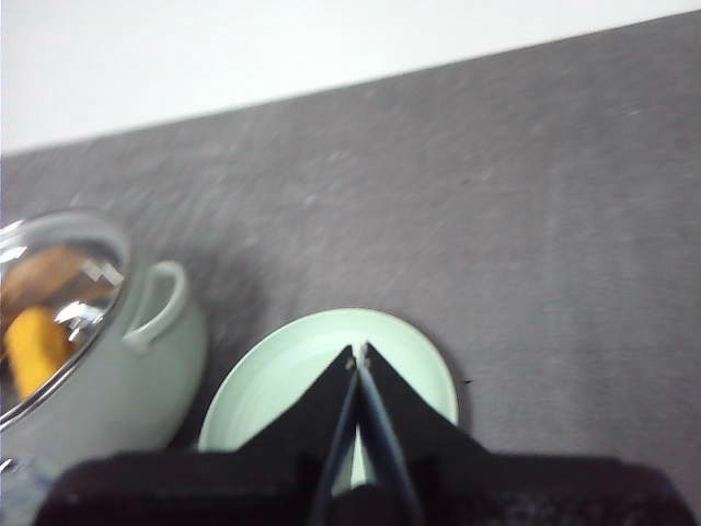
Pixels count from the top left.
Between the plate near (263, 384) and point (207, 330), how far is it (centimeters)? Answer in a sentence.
Point (207, 330) and the plate near (263, 384) sit about 11.0 cm from each other.

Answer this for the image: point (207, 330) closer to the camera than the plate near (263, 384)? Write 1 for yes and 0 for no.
0

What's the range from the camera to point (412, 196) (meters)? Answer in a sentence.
The estimated depth of point (412, 196) from the camera is 0.547 m.

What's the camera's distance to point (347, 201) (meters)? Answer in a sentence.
The distance from the camera to point (347, 201) is 0.575 m.

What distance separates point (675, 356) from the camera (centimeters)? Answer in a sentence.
The estimated depth of point (675, 356) from the camera is 35.2 cm.

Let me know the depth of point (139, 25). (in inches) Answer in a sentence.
Along the camera's viewing axis, point (139, 25) is 29.3 in out.

